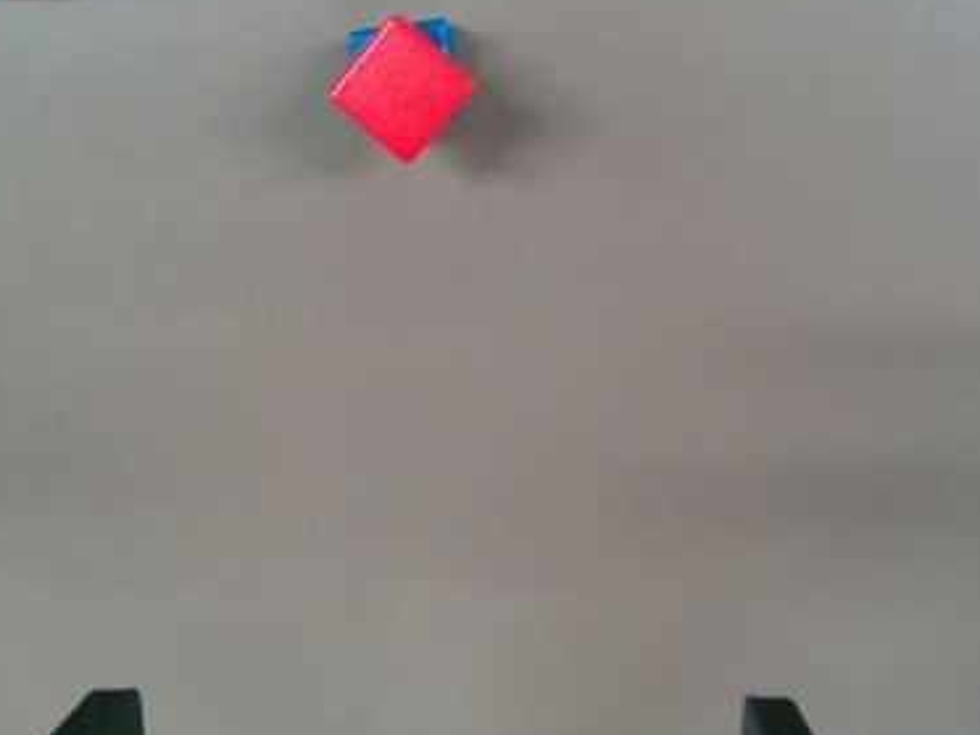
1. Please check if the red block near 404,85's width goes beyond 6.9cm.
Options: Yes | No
No
